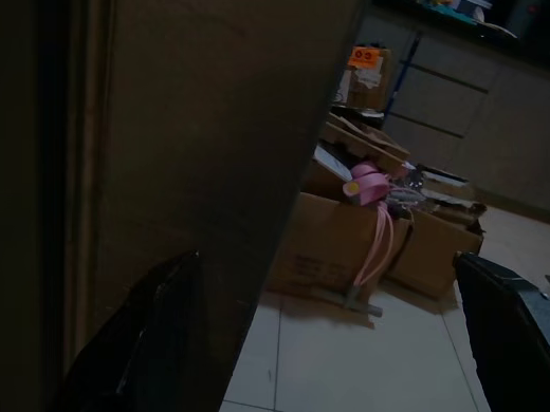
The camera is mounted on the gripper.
Of the fridge near 205,161 and point 141,367, nearest the camera position is point 141,367.
Of point 219,248 and point 474,326, nearest the camera position is point 474,326.
Of point 256,44 and point 182,225, nearest the camera position is point 256,44.
